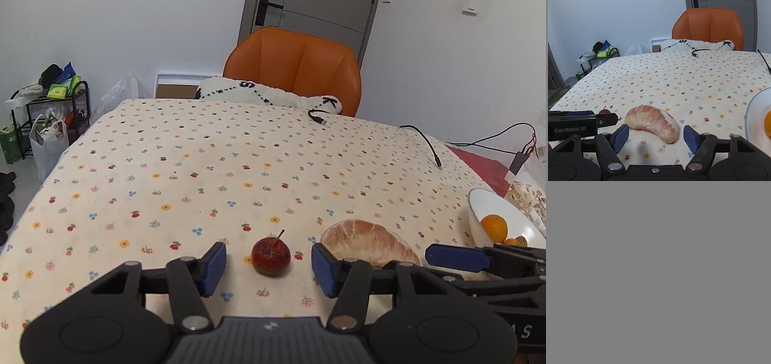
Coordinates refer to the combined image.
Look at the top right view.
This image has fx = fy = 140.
I want to know how far the bowl near (x=761, y=100) is from the camera. In centimetres, please. Answer: approx. 15.7 centimeters
Does the pomelo segment near (x=652, y=122) sit beyond the 10 centimeters mark from the camera? Answer: yes
how much behind the spot at pixel (x=641, y=106) is the spot at pixel (x=677, y=87)
In centimetres, please. Answer: approx. 6.7 centimeters
how far behind the spot at pixel (x=706, y=152), depth-wise, is the spot at pixel (x=735, y=78)? In centimetres, please. Answer: approx. 20.2 centimeters
Range to the spot at pixel (x=729, y=68)? In centimetres, please. Answer: approx. 31.4 centimeters
If I'm looking through this camera, how far away is the spot at pixel (x=602, y=98)? In centimetres, please. Answer: approx. 29.0 centimeters
Find the distance between the spot at pixel (x=602, y=159) and the camera. In centimetres, please. Answer: approx. 5.8 centimeters
